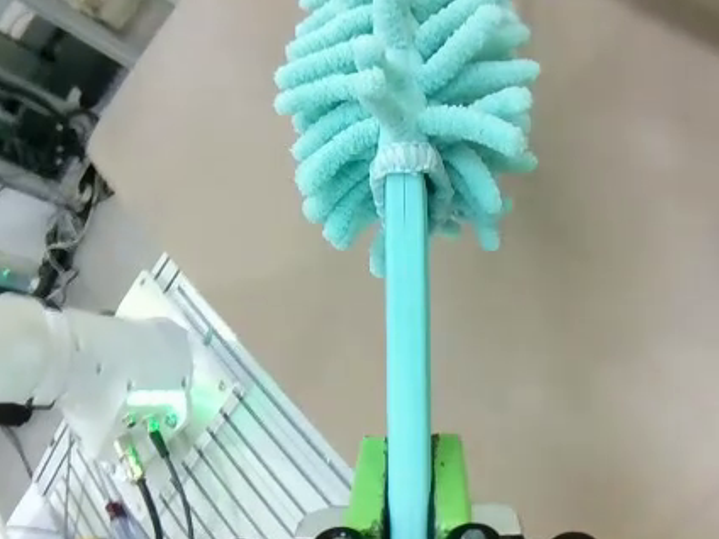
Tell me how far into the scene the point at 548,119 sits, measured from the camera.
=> 16.9in.
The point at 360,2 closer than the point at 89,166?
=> Yep.
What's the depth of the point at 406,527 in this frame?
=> 4.6in.
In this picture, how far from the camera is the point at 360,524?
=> 4.3in.
